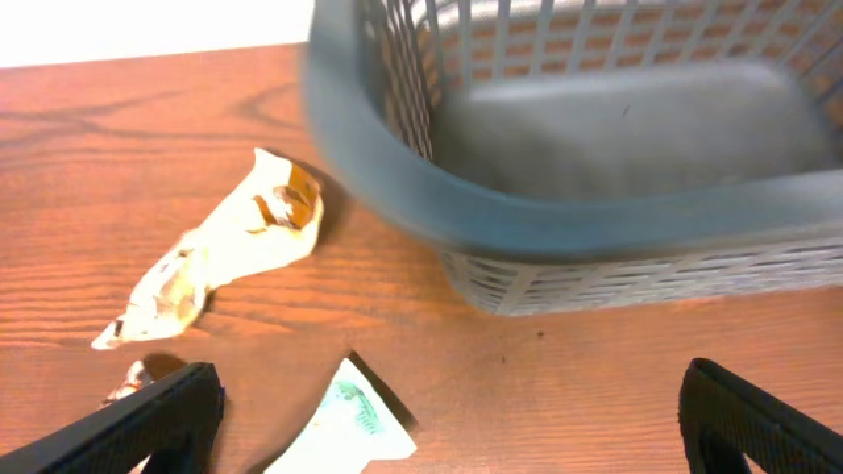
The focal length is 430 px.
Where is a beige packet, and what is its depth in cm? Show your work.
Location: (256, 235)
Edges: (162, 338), (307, 173)
Size in the image = sqrt((307 - 162)^2 + (338 - 173)^2) = 220 px
Actual size ≈ 18.4 cm
Depth = focal length * actual size / size in the image = 430 * 18.4 / 220 = 36.0 cm
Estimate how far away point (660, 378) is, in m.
0.344
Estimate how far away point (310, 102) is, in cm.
12.0
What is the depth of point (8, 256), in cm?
41.5
